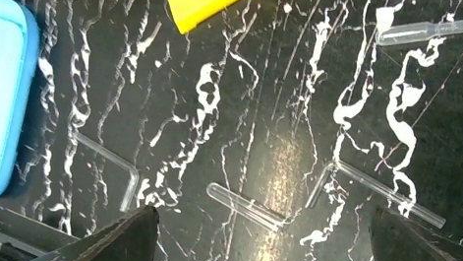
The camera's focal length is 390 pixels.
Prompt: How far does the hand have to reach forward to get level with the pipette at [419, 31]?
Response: It's 174 millimeters.

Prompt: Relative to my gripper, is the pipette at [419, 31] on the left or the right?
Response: Right for the pipette at [419, 31].

